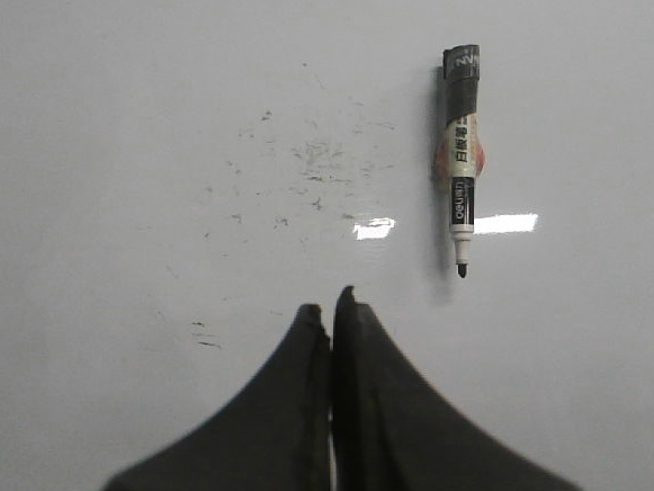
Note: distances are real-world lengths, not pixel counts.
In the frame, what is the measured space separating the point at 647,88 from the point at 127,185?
1.107ft

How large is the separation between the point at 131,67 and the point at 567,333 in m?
0.320

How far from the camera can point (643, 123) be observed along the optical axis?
1.154ft

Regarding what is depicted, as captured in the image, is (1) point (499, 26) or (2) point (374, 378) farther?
(1) point (499, 26)

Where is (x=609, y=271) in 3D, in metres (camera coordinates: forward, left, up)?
(0.348, -0.178, -0.016)

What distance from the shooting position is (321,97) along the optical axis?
1.143ft

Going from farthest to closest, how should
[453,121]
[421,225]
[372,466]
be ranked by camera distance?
[421,225], [453,121], [372,466]

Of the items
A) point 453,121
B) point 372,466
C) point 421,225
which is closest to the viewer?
point 372,466

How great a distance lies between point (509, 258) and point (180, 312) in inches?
8.19

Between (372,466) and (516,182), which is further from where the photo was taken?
(516,182)

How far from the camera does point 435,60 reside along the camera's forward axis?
1.159 feet

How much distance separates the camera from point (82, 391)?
0.355 meters

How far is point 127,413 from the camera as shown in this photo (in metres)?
0.355

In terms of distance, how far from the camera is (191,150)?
0.345 metres

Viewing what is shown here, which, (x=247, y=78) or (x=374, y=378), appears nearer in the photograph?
(x=374, y=378)

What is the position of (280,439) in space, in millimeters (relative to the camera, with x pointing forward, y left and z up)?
(66, 5, -22)

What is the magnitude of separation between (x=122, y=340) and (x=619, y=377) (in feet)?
1.007

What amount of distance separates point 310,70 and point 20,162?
0.188 m

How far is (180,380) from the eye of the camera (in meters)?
0.351

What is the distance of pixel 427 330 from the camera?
13.71 inches

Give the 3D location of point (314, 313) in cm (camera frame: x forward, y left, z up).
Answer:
(11.5, 0.3, -1.4)

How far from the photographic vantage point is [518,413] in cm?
34.5
